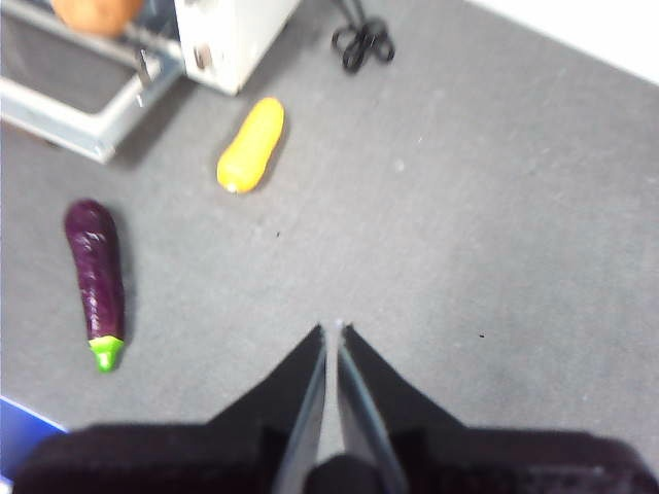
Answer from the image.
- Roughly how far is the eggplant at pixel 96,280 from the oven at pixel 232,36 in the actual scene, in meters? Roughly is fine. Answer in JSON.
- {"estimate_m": 0.27}
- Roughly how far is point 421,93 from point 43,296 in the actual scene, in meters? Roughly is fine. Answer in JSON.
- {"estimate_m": 0.51}
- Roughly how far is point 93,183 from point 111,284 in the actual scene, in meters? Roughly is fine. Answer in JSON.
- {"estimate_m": 0.13}
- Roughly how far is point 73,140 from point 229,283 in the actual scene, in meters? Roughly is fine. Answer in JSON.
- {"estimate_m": 0.21}
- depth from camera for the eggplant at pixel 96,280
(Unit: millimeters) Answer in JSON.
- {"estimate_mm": 423}
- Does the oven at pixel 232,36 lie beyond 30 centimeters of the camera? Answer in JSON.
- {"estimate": true}
